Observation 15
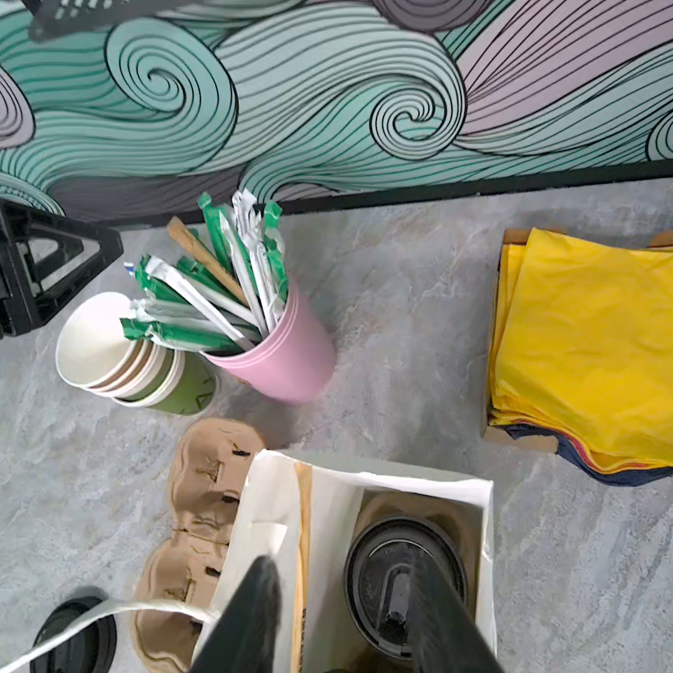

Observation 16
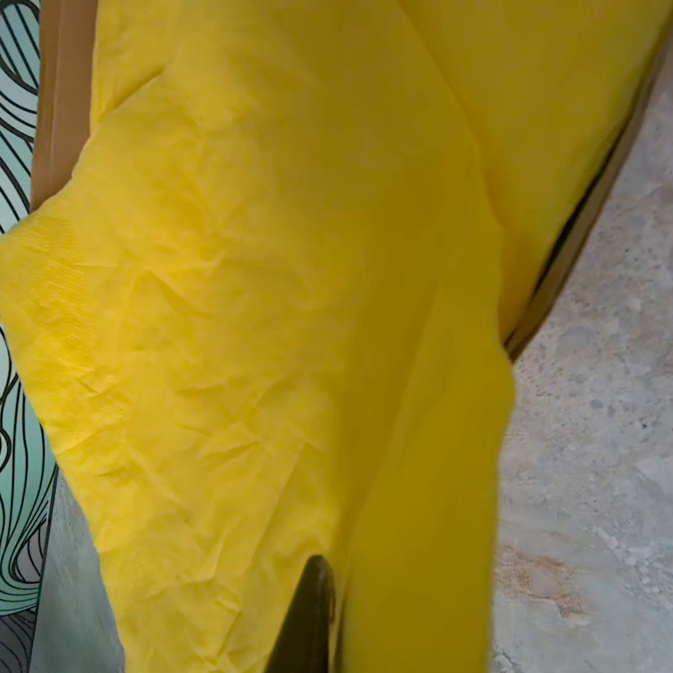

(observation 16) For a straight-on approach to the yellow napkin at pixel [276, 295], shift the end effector 0.021 m left and 0.032 m up.
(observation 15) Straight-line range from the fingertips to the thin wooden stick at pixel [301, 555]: 0.195 m.
